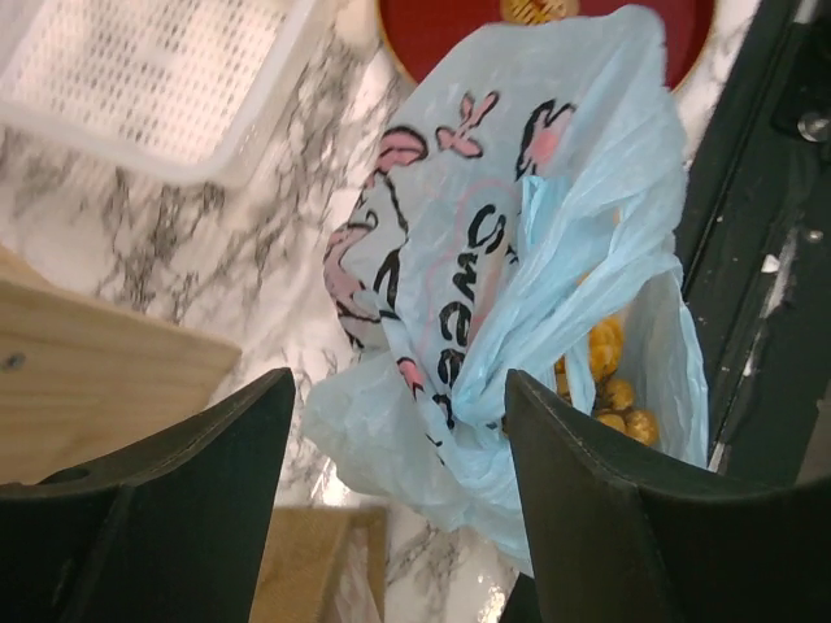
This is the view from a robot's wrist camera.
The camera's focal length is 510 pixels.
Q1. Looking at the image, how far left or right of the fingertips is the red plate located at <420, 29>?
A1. My estimate is 0.8 cm right.

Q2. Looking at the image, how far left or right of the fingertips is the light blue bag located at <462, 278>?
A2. My estimate is 3.0 cm right.

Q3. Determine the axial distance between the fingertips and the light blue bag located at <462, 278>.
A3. 11.2 cm in the pointing direction.

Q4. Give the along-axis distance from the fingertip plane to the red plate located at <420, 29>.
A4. 42.8 cm ahead.

